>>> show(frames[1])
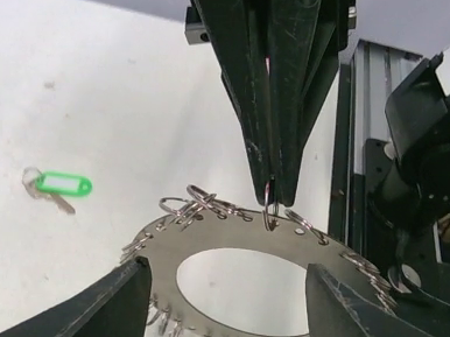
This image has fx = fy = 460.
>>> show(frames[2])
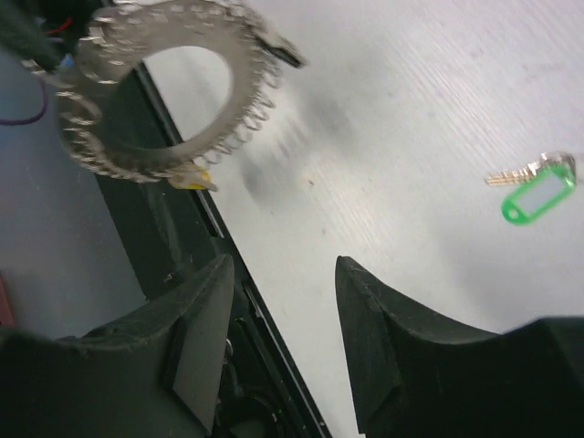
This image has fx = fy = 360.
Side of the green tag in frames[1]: left.
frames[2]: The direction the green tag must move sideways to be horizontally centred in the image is left.
